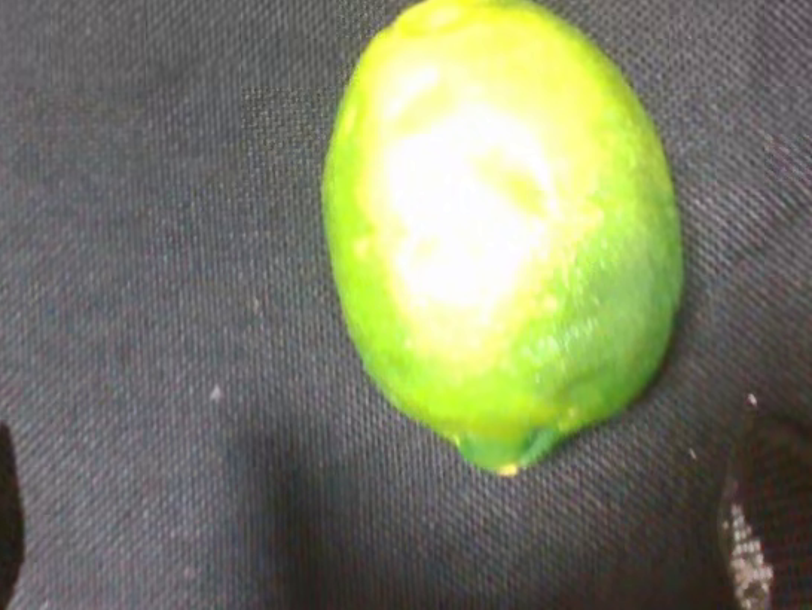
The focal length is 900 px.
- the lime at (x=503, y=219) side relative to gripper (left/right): right
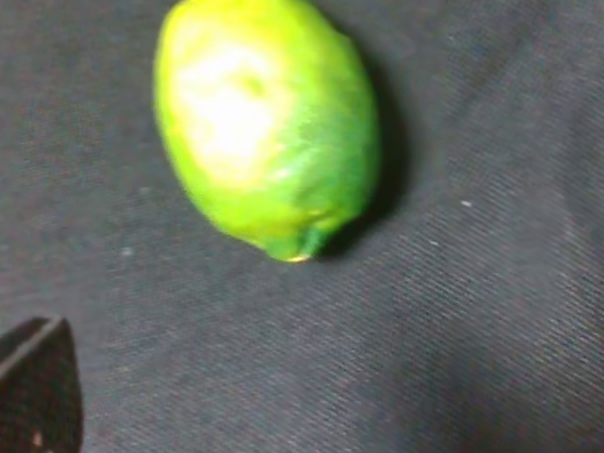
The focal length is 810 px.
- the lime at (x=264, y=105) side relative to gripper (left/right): left
